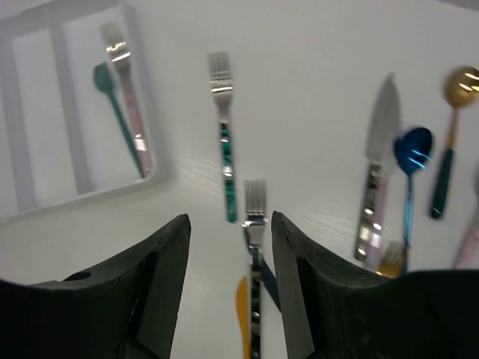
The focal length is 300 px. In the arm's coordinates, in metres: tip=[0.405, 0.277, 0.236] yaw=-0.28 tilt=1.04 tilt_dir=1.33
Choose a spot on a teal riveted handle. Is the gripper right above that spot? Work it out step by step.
Teal riveted handle: pixel (439, 194)
Going straight down, the gripper lands at: (250, 225)
Gap right in the image ≈ 0.217 m
Gap up in the image ≈ 0.031 m
Image right, in the arm's axes = (cos(yaw), sin(yaw)) = (cos(-0.28), sin(-0.28)) = (0.961, -0.276)
Image up, in the arm's axes = (-sin(yaw), cos(yaw)) = (0.276, 0.961)
Move = gap right × image right + gap up × image up = 0.217 × (0.961, -0.276) + 0.031 × (0.276, 0.961) = (0.217, -0.030) m
Target = tip + move = (0.405, 0.277) + (0.217, -0.030) = (0.622, 0.247) m
Length of the move = √(0.217² + (-0.030)²) = 0.219 m
Lined up (within 0.02 m)? 0.219 ≥ 0.02, so no
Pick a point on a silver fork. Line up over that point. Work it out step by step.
Silver fork: pixel (114, 39)
Going straight down, the gripper lands at: (250, 225)
Gap right in the image ≈ -0.176 m
Gap up in the image ≈ 0.246 m
Image right, in the arm's axes = (cos(yaw), sin(yaw)) = (cos(-0.28), sin(-0.28)) = (0.961, -0.276)
Image up, in the arm's axes = (-sin(yaw), cos(yaw)) = (0.276, 0.961)
Move = gap right × image right + gap up × image up = -0.176 × (0.961, -0.276) + 0.246 × (0.276, 0.961) = (-0.101, 0.285) m
Target = tip + move = (0.405, 0.277) + (-0.101, 0.285) = (0.304, 0.562) m
Length of the move = √((-0.101)² + 0.285²) = 0.302 m
Lined up before the move (within 0.02 m)? 0.302 ≥ 0.02, so no
